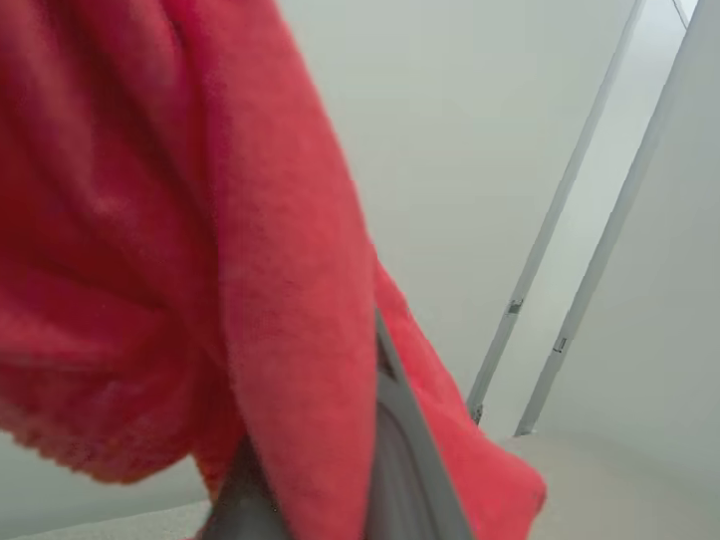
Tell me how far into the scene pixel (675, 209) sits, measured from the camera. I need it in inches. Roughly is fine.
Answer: 33 inches
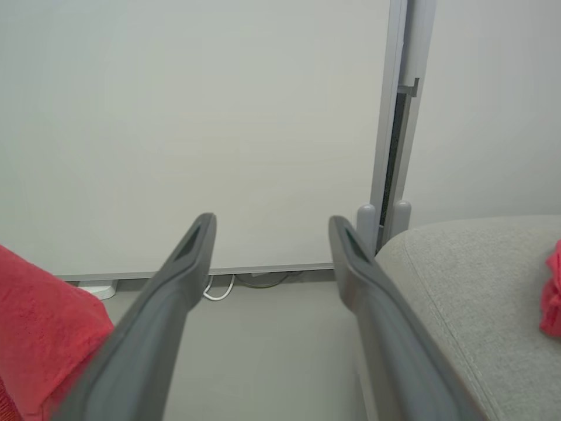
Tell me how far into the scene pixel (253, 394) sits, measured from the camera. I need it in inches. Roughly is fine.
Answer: 21 inches
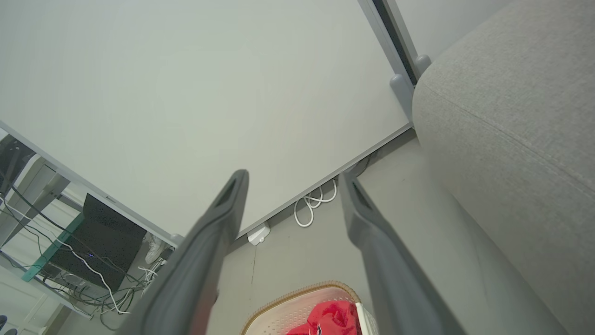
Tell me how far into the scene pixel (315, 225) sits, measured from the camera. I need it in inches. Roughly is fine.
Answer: 31 inches
